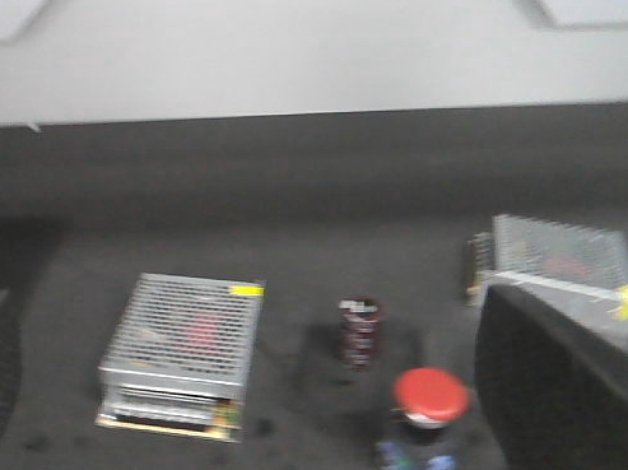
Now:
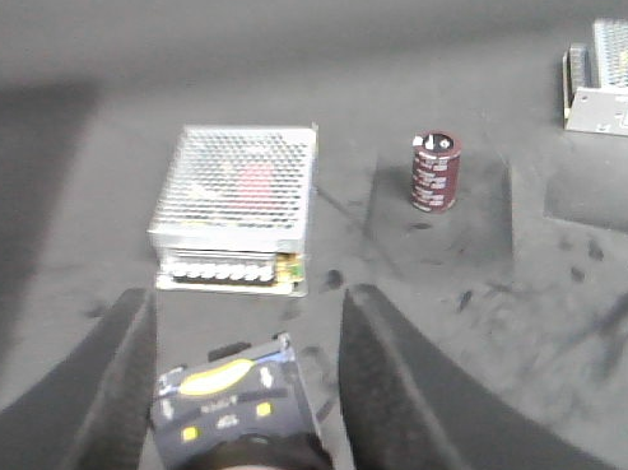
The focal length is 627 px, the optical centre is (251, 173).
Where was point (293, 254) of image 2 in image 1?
[229, 400]
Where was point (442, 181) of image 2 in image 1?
[365, 342]
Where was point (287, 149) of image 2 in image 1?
[230, 300]
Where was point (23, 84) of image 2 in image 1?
out of view
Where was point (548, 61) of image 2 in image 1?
[457, 244]
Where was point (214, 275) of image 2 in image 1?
[154, 416]
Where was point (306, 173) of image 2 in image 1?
[245, 324]
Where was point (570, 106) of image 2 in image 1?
[473, 285]
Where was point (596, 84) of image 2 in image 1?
[497, 268]
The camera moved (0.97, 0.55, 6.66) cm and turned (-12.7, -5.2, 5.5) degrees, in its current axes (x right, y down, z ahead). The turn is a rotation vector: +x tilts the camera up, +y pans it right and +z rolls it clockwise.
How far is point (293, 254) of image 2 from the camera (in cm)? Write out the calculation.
Same point in image 1: (229, 400)
Lens distortion: small
Without the rotation = (229, 400) rotated by (12.7, 5.2, -5.5) degrees = (300, 251)
Shift in x = 300 - 293 = 7 px, too small to triangulate
Estimated depth ≈ 40.0 cm
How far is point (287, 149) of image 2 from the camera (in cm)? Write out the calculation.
Same point in image 1: (230, 300)
Lens distortion: small
Without the rotation = (230, 300) rotated by (12.7, 5.2, -5.5) degrees = (292, 158)
Shift in y = 158 - 149 = 9 px, too small to triangulate
Estimated depth ≈ 44.8 cm
